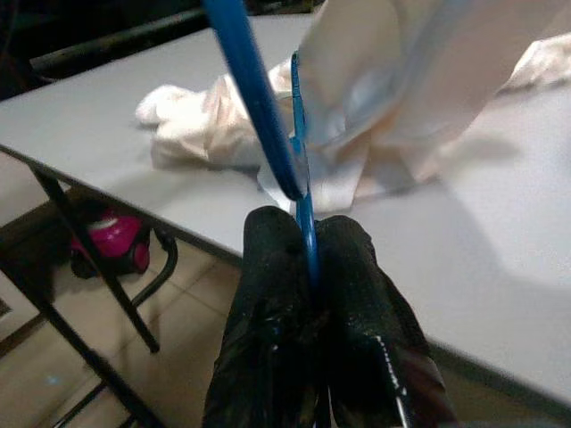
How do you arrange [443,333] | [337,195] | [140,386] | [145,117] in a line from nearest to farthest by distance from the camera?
[443,333], [337,195], [145,117], [140,386]

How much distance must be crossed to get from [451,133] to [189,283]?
1008mm

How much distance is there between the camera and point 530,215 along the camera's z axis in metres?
0.203

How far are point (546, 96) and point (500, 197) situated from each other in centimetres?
17.4

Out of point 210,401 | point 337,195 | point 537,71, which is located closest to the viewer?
point 210,401

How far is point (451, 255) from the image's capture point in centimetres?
18.8

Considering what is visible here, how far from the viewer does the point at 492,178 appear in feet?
0.771

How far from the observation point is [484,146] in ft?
0.881

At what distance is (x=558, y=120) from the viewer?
0.943ft

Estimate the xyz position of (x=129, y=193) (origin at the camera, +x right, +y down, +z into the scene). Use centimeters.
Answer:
(-13.2, -1.5, 29.5)

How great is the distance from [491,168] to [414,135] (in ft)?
0.238

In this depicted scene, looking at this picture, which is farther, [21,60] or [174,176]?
[21,60]

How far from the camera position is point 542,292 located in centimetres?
16.5

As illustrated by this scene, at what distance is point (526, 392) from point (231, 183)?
0.710ft

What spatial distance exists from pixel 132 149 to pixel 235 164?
13.6 centimetres

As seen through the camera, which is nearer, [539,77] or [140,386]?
[539,77]

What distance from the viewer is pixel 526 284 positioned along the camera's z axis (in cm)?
16.9

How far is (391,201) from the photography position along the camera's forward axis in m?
0.228

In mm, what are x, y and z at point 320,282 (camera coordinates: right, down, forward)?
(6, 14, 73)

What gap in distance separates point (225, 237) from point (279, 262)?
165 mm

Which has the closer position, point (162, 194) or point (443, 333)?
point (443, 333)

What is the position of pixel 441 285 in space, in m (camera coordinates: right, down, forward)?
(0.074, 0.036, 0.175)

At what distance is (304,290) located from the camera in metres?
0.067
